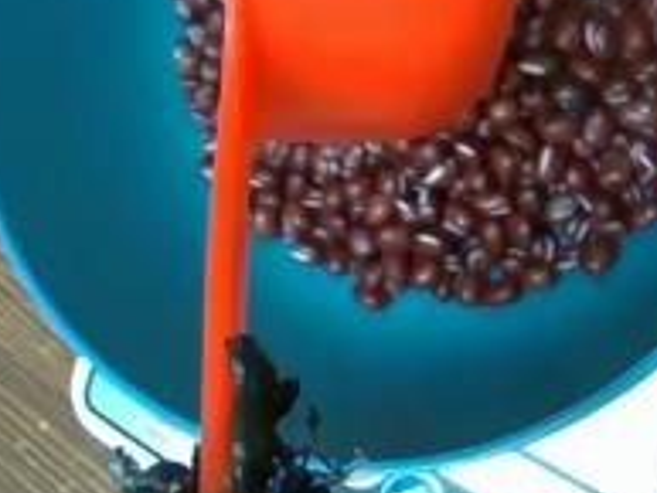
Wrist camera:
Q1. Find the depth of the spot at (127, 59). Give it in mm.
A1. 246

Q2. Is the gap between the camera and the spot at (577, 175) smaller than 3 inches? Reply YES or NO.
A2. NO

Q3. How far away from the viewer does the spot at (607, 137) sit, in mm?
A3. 209

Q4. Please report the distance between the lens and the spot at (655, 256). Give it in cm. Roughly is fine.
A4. 21

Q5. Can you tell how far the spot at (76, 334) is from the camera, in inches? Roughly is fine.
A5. 8

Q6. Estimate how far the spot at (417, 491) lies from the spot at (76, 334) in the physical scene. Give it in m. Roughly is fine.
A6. 0.10

